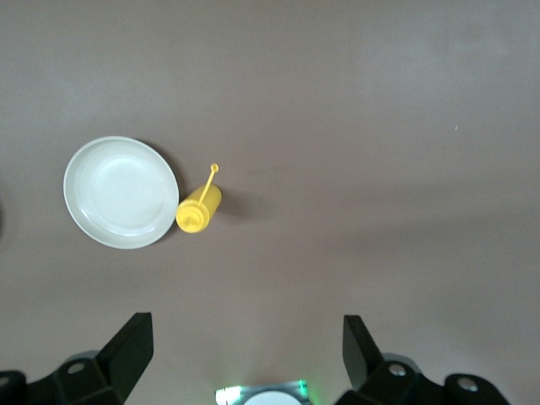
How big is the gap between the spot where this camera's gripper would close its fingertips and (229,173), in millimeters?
439

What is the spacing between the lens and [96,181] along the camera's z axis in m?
0.57

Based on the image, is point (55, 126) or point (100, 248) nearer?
point (55, 126)

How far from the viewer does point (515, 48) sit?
1.790 feet

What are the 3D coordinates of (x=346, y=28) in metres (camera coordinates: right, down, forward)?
(0.121, -0.288, 0.532)

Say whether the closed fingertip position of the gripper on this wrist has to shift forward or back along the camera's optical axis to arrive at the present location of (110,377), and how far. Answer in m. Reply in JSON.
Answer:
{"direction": "back", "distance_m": 0.051}

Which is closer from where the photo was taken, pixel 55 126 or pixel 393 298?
pixel 55 126

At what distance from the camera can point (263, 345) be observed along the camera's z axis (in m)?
0.67

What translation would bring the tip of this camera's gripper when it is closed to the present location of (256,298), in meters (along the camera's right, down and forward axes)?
(-0.019, 0.126, 0.479)

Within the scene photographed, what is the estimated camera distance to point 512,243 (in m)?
0.63

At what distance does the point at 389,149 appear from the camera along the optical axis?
580mm

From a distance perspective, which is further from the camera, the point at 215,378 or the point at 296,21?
the point at 215,378

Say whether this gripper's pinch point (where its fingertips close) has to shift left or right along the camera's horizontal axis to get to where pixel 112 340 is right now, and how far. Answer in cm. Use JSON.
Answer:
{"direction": "left", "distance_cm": 5.0}

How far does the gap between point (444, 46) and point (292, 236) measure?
416mm

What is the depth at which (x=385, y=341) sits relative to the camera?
0.67 meters

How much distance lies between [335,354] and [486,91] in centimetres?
57.6

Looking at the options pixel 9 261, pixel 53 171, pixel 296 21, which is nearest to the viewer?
pixel 296 21

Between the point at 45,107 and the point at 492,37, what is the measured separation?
0.76 metres

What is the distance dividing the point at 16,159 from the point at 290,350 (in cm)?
62.9

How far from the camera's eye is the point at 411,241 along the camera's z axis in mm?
622

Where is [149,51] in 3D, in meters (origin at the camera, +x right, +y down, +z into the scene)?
(-0.201, -0.251, 0.532)

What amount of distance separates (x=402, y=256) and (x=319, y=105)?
0.33 meters

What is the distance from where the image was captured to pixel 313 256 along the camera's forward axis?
0.62m

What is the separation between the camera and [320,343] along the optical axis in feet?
2.20

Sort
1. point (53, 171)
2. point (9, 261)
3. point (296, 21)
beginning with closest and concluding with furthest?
point (296, 21) < point (53, 171) < point (9, 261)

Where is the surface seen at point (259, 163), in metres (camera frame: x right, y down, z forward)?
(-0.023, -0.072, 0.579)

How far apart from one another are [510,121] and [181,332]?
73.6cm
